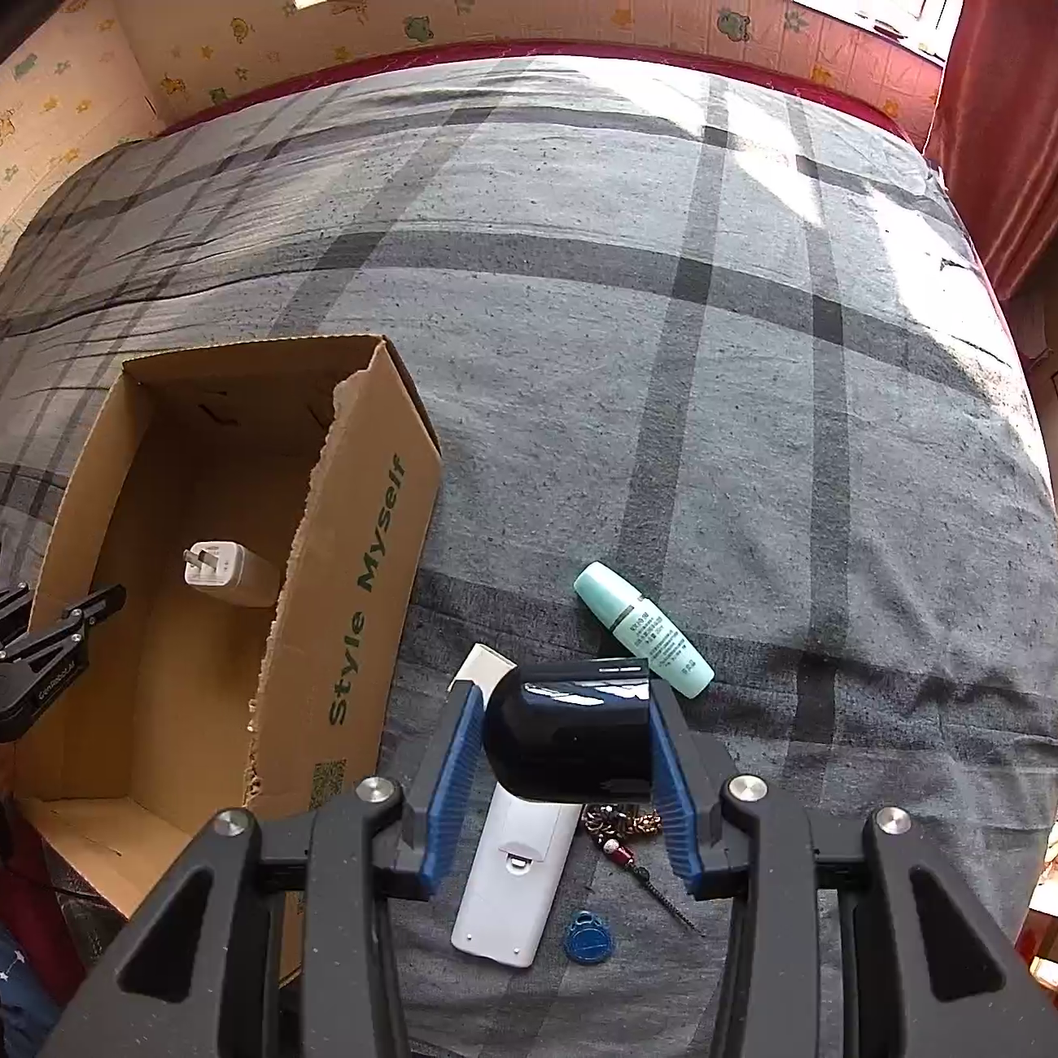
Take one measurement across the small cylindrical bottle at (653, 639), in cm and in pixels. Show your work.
Real size ≈ 8.8 cm
Endpoints: (581, 572), (706, 687)
Size in pixels = sqrt((706 - 581)^2 + (687 - 572)^2) = 170 px
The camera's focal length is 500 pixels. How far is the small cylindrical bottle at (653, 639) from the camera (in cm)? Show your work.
Depth = focal length * real size / size in pixels = 500 * 8.8 / 170 = 25.9 cm
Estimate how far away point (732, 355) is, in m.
0.321
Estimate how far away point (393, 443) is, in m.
0.221
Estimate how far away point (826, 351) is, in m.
0.322
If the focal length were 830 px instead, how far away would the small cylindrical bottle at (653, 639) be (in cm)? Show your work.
Depth = focal length * real size / size in pixels = 830 * 8.8 / 170 = 43.0 cm
